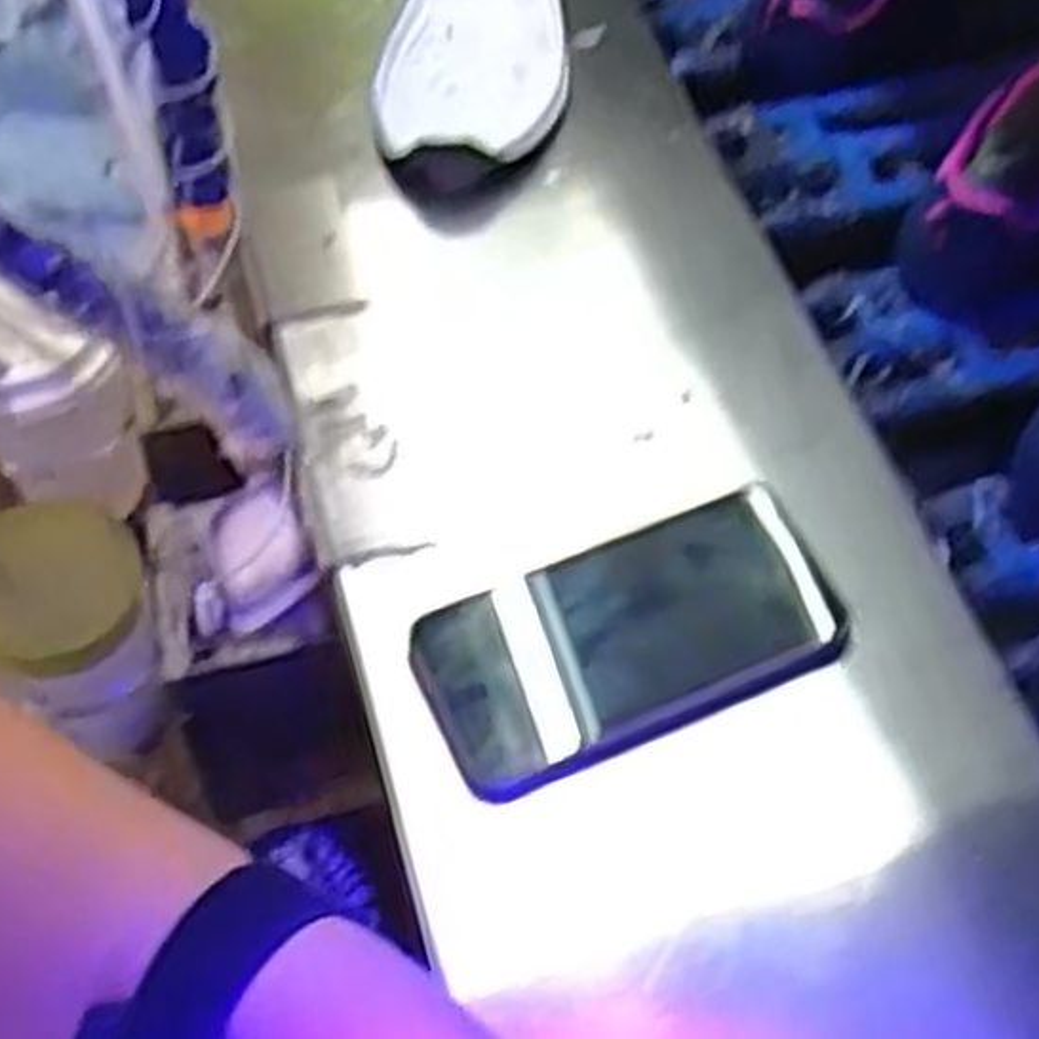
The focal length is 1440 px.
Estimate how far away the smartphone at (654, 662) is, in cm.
55.5
